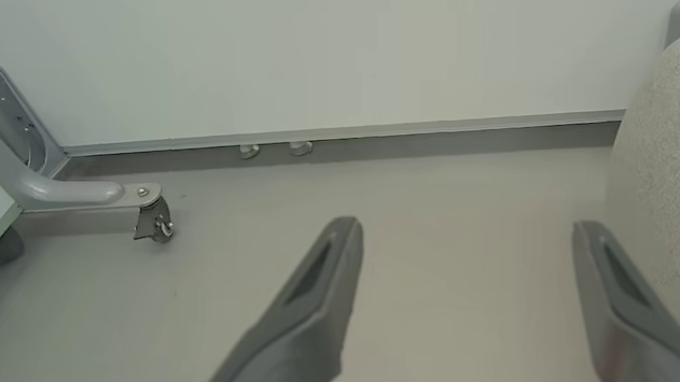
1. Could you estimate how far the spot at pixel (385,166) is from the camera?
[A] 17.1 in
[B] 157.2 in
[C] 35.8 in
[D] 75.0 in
[C] 35.8 in
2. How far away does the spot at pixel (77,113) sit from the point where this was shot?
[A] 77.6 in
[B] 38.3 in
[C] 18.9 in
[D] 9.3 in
[B] 38.3 in
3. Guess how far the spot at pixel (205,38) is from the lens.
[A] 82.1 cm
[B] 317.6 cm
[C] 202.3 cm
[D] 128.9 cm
[A] 82.1 cm
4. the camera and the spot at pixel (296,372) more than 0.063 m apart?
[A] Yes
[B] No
[A] Yes
